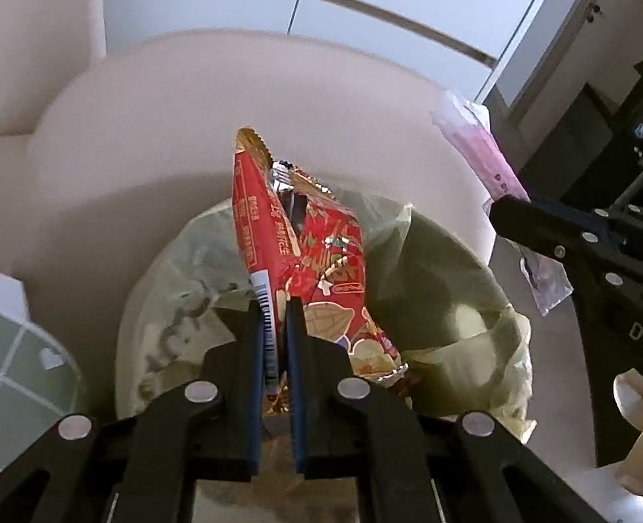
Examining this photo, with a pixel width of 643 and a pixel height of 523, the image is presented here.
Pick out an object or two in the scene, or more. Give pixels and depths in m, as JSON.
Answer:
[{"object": "yellow trash bag", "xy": [458, 271], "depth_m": 0.262}, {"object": "red snack wrapper", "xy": [320, 271], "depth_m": 0.139}]

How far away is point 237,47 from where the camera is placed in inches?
8.18

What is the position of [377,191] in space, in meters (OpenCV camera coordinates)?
(0.040, -0.048, 0.275)

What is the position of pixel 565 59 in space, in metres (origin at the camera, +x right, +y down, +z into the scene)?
(1.547, -1.156, 1.900)

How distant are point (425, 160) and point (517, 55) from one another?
2591 millimetres

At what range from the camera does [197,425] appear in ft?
0.231

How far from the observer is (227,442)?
6.9 centimetres

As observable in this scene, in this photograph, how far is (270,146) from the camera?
24.0cm

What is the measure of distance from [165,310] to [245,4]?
67.6 cm

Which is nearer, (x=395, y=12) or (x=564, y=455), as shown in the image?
(x=395, y=12)

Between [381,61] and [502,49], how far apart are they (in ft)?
1.952

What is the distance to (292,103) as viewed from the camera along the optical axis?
0.764 feet

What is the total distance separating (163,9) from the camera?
24.53 inches

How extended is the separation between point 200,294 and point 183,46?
0.140 metres

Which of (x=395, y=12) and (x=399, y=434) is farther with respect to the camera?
(x=395, y=12)

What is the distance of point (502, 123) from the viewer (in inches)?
89.05

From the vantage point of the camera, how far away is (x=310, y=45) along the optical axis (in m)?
0.228
